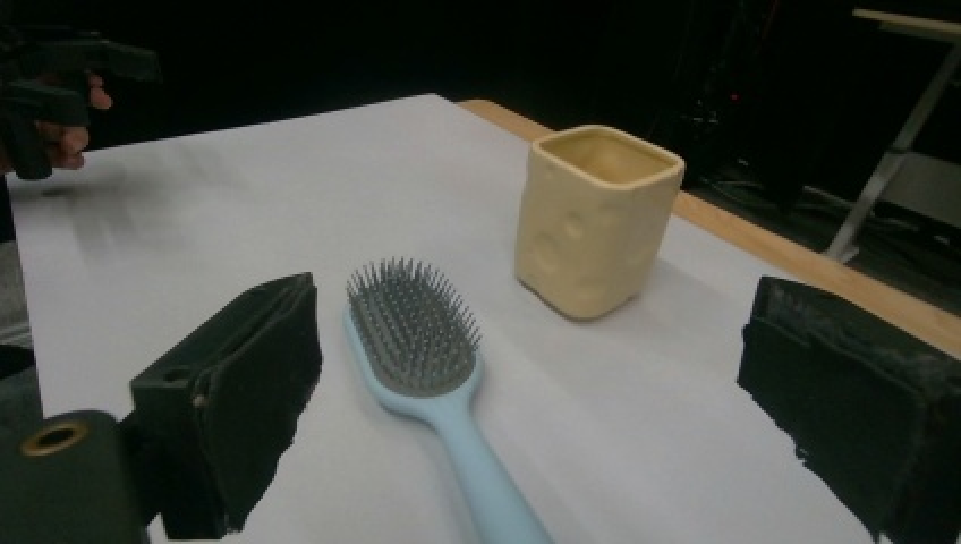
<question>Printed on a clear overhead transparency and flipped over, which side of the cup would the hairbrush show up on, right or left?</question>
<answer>right</answer>
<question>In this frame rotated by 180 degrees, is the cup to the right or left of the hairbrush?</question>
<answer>left</answer>
